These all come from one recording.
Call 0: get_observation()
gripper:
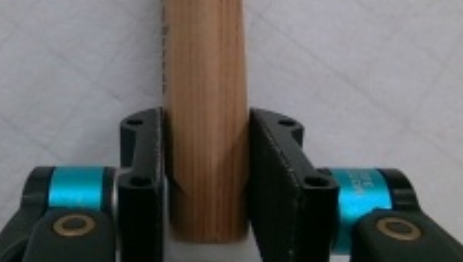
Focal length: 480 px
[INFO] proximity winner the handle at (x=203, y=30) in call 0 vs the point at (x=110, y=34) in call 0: the handle at (x=203, y=30) in call 0
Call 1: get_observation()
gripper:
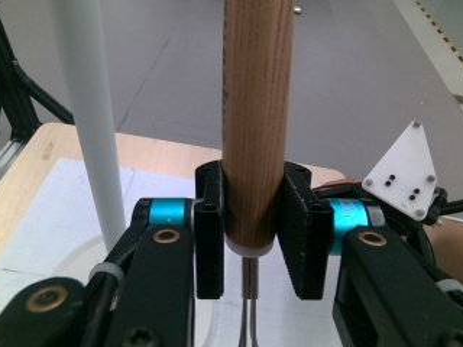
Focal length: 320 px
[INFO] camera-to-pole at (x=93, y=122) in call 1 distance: 15.8 cm
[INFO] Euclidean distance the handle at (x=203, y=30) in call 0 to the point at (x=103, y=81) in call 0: 3.9 cm
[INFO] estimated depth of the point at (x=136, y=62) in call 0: 11.8 cm
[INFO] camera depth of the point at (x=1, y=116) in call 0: 10.9 cm
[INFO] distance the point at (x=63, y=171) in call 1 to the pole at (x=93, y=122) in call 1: 39.1 cm
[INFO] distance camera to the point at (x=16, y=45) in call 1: 170.8 cm
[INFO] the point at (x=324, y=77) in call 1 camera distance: 204.8 cm
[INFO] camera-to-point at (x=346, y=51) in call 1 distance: 234.9 cm
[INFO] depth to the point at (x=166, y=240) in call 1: 6.9 cm
